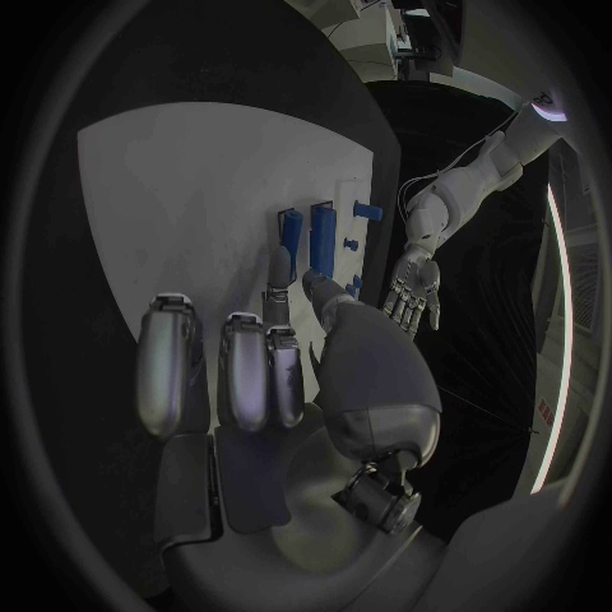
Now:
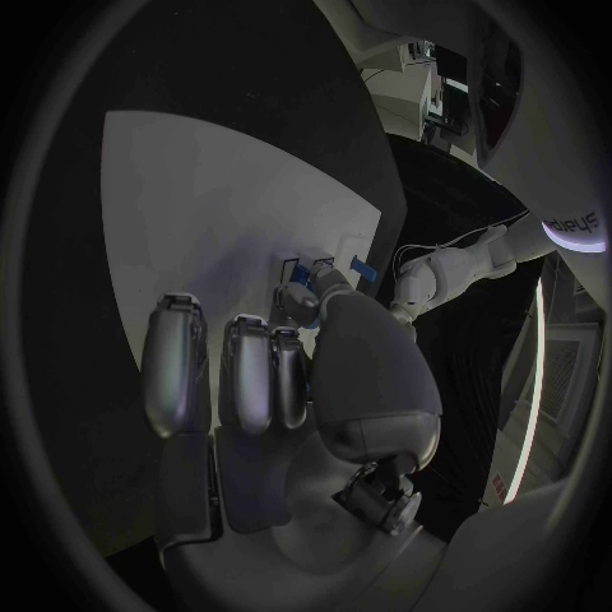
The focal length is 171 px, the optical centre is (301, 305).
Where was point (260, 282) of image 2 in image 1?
[260, 244]
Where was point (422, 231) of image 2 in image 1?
[422, 168]
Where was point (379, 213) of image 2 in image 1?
[371, 153]
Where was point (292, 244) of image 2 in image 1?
[285, 197]
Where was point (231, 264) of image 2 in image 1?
[224, 231]
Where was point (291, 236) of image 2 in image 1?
[281, 190]
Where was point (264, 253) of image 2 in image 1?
[257, 212]
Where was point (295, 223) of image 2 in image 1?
[282, 176]
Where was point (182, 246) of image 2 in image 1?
[170, 225]
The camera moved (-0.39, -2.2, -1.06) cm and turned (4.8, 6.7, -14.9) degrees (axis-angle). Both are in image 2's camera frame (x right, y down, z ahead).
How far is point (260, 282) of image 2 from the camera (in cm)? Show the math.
Match in image 1: (260, 244)
Lens distortion: too large to triangulate
Depth by eye ≈ 14.3 cm
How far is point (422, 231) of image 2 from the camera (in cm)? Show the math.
Match in image 1: (422, 168)
Lens distortion: too large to triangulate
Depth by eye ≈ 99.5 cm
